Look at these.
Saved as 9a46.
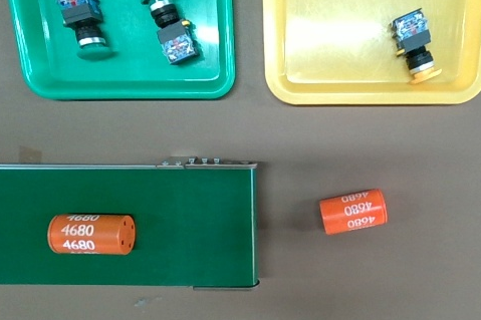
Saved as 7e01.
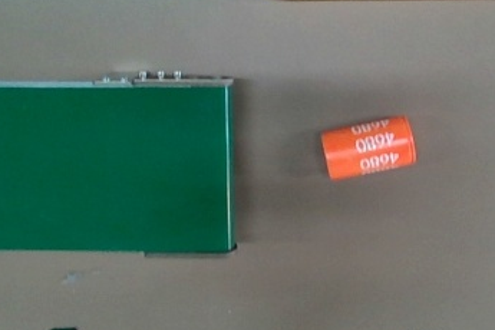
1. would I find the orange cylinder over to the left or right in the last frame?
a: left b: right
b: right
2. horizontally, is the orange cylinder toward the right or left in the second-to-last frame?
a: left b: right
a: left
